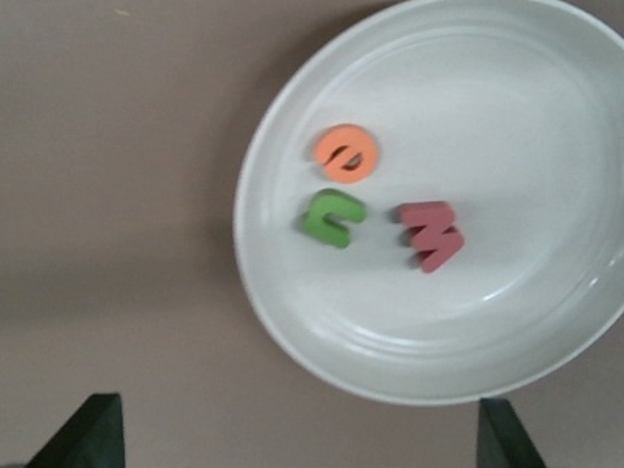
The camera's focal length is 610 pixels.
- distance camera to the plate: 292 mm
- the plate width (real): 197 mm
